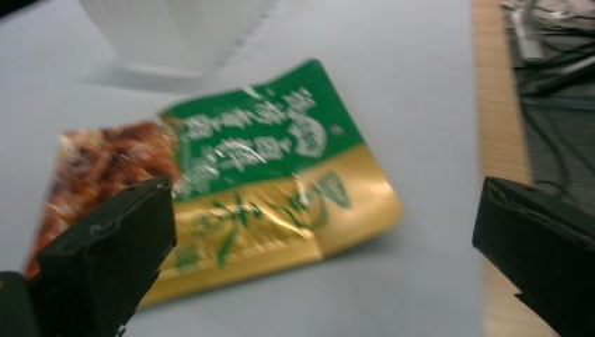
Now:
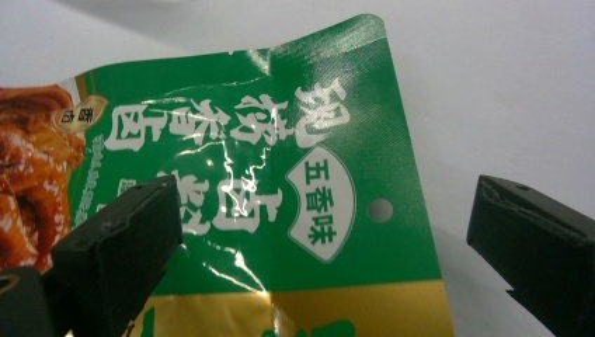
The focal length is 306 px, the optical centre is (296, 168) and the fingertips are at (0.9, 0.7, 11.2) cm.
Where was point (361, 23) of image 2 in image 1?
[307, 61]
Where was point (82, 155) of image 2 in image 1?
[177, 143]
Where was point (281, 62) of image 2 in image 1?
[270, 86]
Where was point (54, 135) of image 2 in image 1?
[158, 138]
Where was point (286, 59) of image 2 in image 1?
[273, 84]
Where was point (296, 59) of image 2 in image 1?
[278, 83]
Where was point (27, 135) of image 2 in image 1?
[141, 142]
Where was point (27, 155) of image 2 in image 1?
[145, 150]
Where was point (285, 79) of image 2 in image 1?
[275, 93]
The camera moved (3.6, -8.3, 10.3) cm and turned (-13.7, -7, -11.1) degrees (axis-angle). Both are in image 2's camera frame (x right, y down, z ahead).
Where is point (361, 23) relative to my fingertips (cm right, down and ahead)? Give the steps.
Match in image 1: (307, 61)
Lens distortion: small
Without the rotation = (307, 61) rotated by (13.7, 7, 11.1) degrees = (380, -24)
Shift in y = -24 − 23 = -47 px
Pixels from centre = -24 − 168 = -192 px
Depth = (focal length × move down − pixels from centre × move ahead) / shift = (306 × (-8.3) − (-192) × 10.3) / (-47) = (-2539.8 − (-1977.6)) / (-47) = -562.2 / (-47) = 12.0 cm
Right of the camera = (x − centre x) × depth / focal length = (361 − 296) × 12.0 / 306 = 2.5 cm
Down from the camera = (y − centre y) × depth / focal length = (23 − 168) × 12.0 / 306 = -5.7 cm
From the fingertips = (right, down, depth) − fingertips = (2.5, -5.7, 12.0) − (0.9, 0.7, 11.2) = (1.6, -6.4, 0.8) cm
If I closed now, would that point be between the fingertips? no
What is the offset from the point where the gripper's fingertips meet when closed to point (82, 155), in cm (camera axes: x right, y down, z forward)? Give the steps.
Match in image 1: (177, 143)
Lens distortion: small
Without the rotation = (177, 143) rotated by (13.7, 7, 11.1) degrees = (227, 49)
Shift in x = 227 − 82 = 145 px
Pixels from centre = 227 − 296 = -69 px
Depth = (focal length × move right − pixels from centre × move ahead) / shift = (306 × 3.6 − (-69) × 10.3) / 145 = (1101.6 − (-710.7)) / 145 = 1812.3 / 145 = 12.5 cm
Right of the camera ≈ -8.9 cm
Down from the camera ≈ -0.5 cm
From the fingertips = (right, down, depth) − fingertips = (-8.9, -0.5, 12.5) − (0.9, 0.7, 11.2) = (-9.8, -1.2, 1.3) cm
If I closed now, would that point be between the fingertips? no
